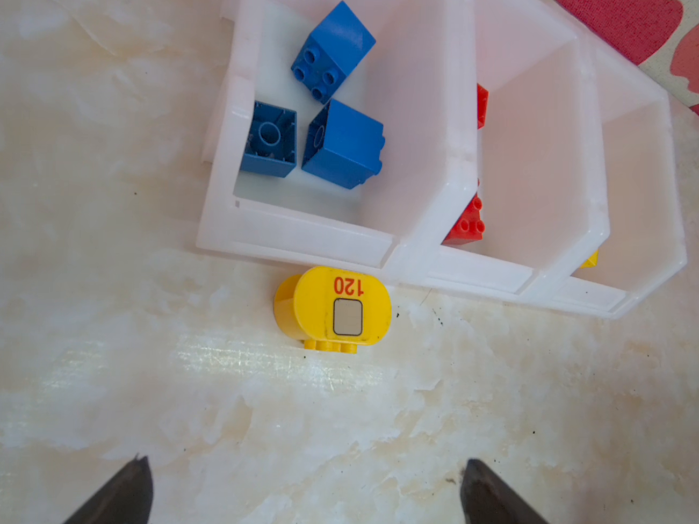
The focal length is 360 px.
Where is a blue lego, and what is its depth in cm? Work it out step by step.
Location: (339, 41)
Opposite edges: (310, 33), (352, 70)
Size in the image = √((352 − 310)² + (70 − 33)²) = 56 px
Actual size ≈ 3.2 cm
Distance = focal length × actual size ÷ size in the image = 360 × 3.2 ÷ 56 = 20.6 cm
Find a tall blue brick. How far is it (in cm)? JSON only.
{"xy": [268, 157], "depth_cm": 20.8}
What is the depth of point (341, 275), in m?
0.203
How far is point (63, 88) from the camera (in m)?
0.185
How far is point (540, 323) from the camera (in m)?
0.320
